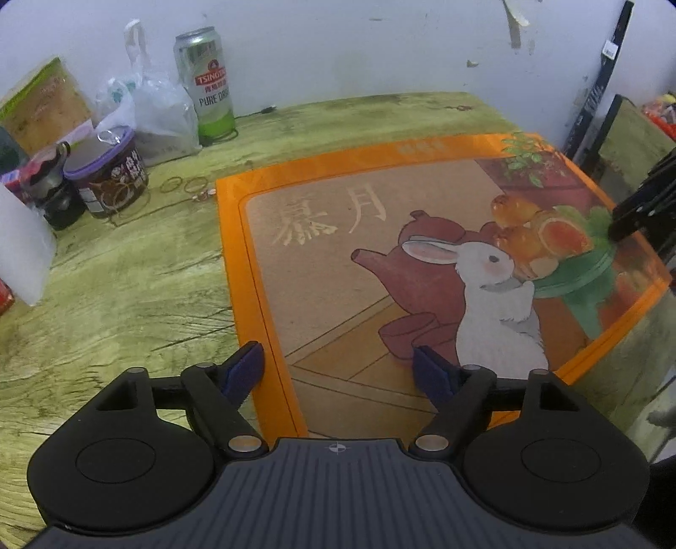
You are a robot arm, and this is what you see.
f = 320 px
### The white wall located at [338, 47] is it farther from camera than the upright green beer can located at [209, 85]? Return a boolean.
True

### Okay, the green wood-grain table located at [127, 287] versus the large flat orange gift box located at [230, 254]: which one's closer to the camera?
The large flat orange gift box.

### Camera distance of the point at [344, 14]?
~362 mm.

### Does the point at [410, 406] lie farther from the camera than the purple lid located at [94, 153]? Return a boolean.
False

